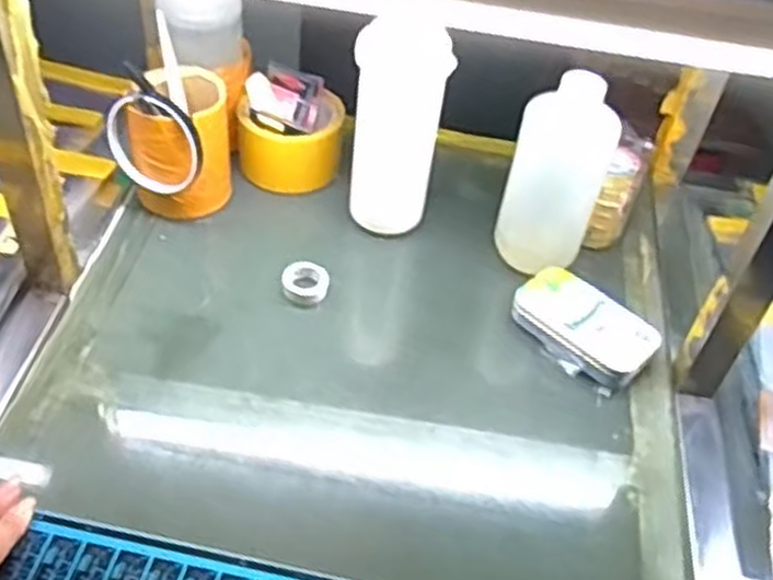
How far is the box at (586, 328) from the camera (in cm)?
68.2
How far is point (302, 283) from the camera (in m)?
0.69
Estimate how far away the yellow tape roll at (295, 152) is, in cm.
77.8
